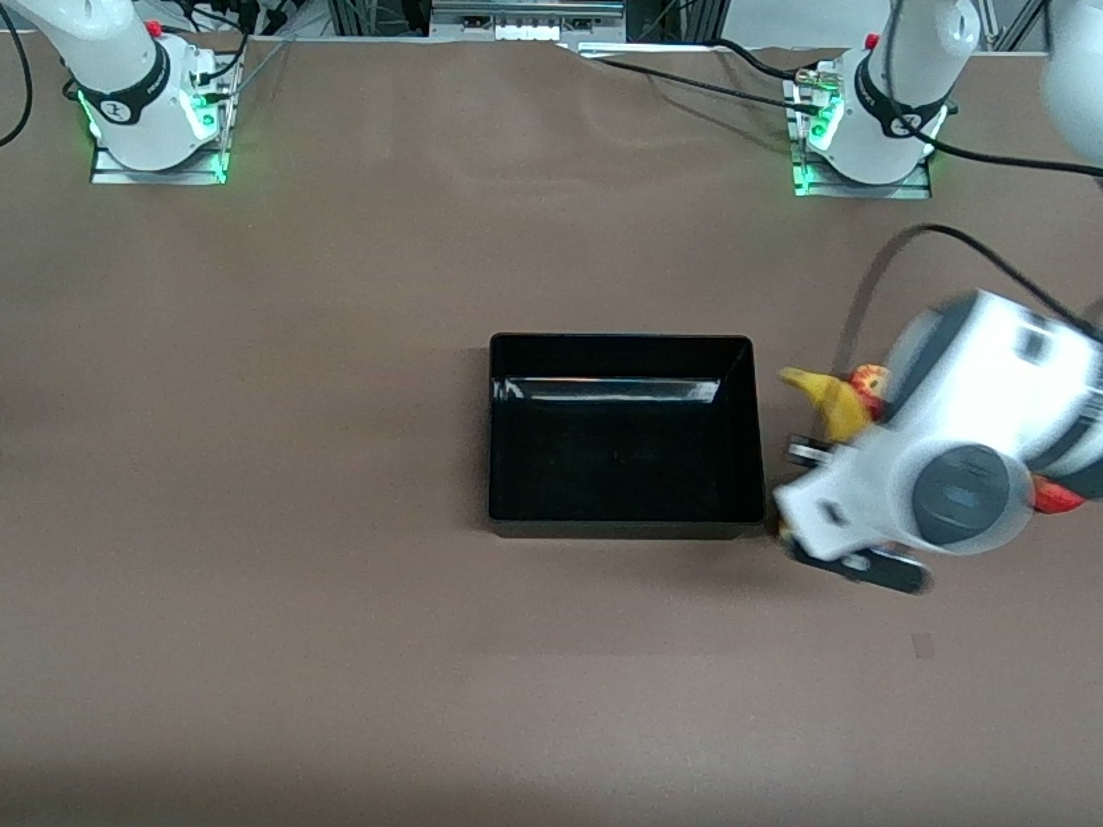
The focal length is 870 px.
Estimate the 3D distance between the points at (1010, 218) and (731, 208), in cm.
39.8
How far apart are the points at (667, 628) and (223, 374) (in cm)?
66.7
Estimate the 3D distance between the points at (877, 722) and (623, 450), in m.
0.442
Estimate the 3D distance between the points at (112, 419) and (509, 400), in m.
0.524
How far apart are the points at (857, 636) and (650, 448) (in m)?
0.339
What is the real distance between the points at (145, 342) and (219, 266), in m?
0.148
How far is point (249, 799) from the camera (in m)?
0.990
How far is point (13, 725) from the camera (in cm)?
101.4
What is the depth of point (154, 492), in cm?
110.5
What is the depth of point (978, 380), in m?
0.547
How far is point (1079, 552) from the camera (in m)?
1.084
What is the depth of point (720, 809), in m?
0.987
